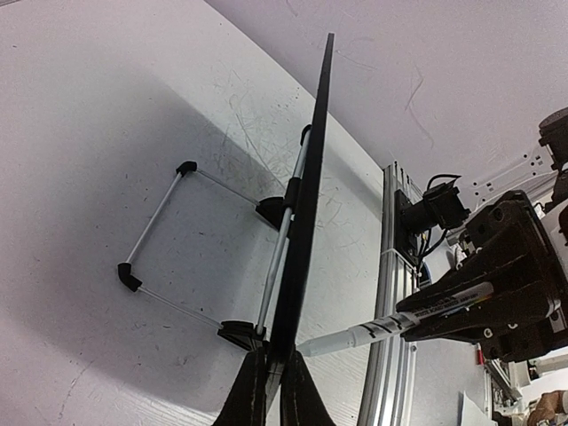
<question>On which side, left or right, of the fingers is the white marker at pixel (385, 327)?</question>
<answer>The answer is right.</answer>
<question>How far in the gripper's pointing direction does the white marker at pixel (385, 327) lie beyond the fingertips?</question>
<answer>It's 2.6 centimetres.</answer>
